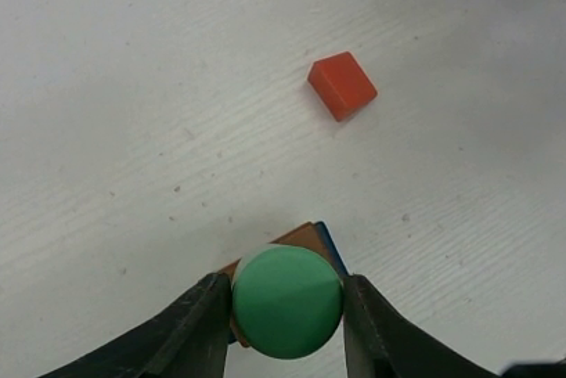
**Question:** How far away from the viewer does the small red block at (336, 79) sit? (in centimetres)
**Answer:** 27.0 centimetres

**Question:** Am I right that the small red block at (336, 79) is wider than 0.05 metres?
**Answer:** no

